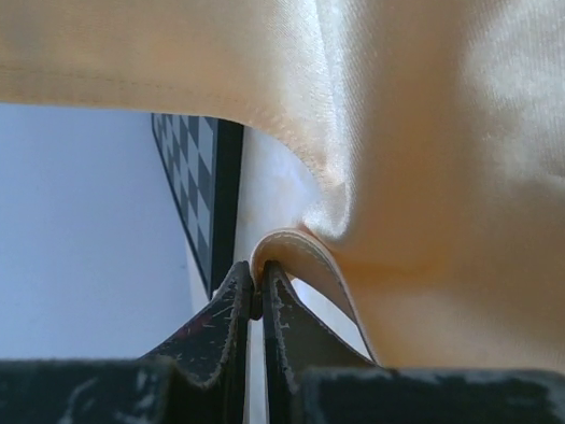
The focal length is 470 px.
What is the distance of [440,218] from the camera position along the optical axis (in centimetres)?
14.1

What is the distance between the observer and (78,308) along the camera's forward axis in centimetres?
63.2

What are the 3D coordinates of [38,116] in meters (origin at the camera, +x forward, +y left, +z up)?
(0.577, 0.309, 0.120)

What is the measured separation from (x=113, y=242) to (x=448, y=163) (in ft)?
1.891

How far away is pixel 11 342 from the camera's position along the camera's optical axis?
608 millimetres

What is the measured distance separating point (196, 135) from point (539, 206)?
0.293m

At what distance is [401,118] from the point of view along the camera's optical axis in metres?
0.142

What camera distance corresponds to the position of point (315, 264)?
148 mm

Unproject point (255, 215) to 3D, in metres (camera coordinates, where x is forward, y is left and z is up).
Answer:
(0.324, 0.019, -0.003)

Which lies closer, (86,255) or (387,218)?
(387,218)

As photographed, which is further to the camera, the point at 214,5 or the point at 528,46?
the point at 214,5

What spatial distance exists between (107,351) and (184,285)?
141 mm

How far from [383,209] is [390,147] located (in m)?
0.020

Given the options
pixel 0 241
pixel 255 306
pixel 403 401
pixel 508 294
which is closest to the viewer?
pixel 403 401

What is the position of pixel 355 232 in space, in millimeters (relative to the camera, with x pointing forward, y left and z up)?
(154, -24, -7)

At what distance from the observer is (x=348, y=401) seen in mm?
32

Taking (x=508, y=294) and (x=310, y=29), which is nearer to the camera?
(x=508, y=294)

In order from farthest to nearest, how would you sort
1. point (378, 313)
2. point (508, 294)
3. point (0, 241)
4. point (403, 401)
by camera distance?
point (0, 241)
point (378, 313)
point (508, 294)
point (403, 401)

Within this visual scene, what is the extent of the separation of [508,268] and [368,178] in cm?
5.0

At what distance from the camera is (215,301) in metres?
0.107

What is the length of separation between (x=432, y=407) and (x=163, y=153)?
1.794 ft

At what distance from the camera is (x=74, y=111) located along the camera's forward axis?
592mm

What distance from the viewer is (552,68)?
0.103 metres
